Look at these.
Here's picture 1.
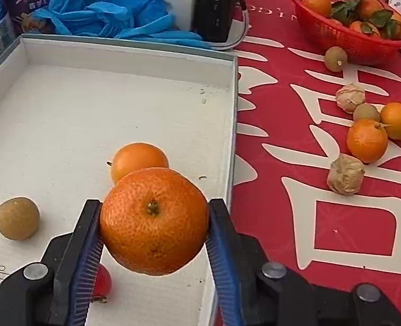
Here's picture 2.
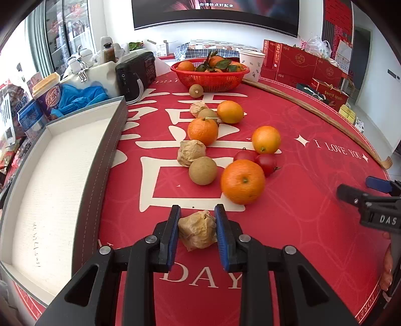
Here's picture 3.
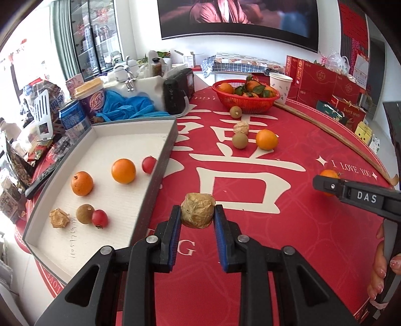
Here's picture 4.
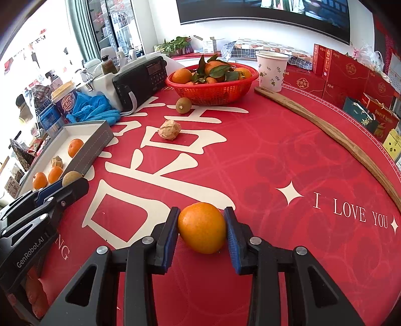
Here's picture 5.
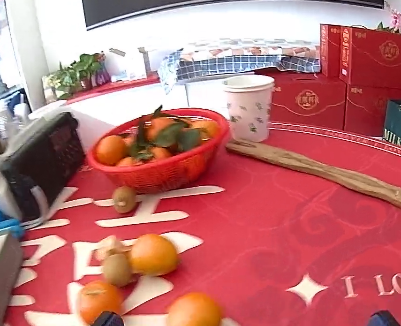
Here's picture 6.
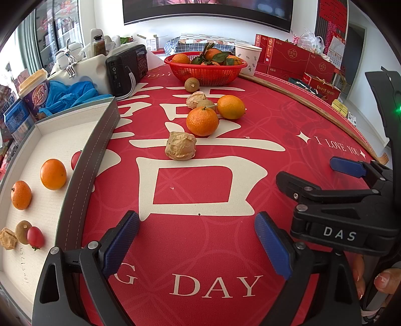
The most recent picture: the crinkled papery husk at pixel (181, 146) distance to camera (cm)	13.5
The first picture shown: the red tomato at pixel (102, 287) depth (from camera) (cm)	15.6
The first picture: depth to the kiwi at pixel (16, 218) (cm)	16.5
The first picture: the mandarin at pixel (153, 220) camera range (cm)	9.7
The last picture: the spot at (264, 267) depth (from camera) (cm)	9.1
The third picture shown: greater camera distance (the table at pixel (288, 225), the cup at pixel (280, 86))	cup
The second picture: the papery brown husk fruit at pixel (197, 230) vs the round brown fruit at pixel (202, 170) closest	papery brown husk fruit
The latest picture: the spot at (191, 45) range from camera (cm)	107.0
